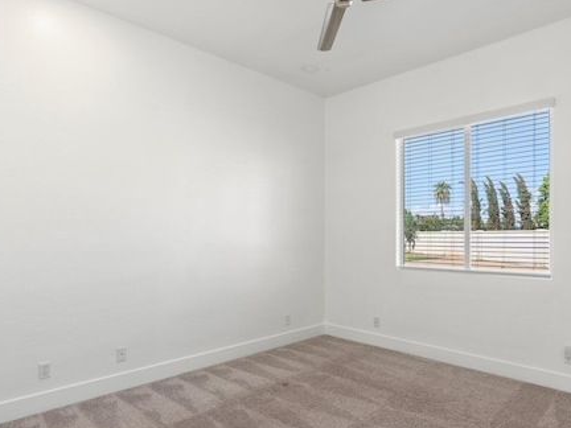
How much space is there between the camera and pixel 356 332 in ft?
14.1

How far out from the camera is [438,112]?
3.70 meters

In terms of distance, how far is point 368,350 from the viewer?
154 inches

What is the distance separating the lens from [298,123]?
14.8ft

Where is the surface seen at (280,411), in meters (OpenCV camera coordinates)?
(-0.02, 1.38, 2.60)

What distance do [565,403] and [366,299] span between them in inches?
81.8

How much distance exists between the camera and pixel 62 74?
297cm

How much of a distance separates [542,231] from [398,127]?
5.75ft

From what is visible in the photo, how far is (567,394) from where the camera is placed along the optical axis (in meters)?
2.67

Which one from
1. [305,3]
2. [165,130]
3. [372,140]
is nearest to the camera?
[305,3]

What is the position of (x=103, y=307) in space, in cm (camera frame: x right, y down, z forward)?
(-138, 73, 306)

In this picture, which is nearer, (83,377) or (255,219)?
(83,377)

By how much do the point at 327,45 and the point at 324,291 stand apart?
2.94 metres

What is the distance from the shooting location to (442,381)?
303 cm

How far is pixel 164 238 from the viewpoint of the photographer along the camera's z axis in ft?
11.2

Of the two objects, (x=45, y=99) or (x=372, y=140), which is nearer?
(x=45, y=99)

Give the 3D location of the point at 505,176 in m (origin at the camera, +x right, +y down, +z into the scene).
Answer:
(1.98, -0.33, 3.27)

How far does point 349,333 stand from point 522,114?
113 inches

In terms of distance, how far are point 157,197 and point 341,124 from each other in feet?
7.70

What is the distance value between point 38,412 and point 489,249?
148 inches

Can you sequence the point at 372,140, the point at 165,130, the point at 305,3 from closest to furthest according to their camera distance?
1. the point at 305,3
2. the point at 165,130
3. the point at 372,140

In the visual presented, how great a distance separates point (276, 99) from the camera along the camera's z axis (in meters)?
4.32

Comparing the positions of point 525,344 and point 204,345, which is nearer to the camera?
point 525,344
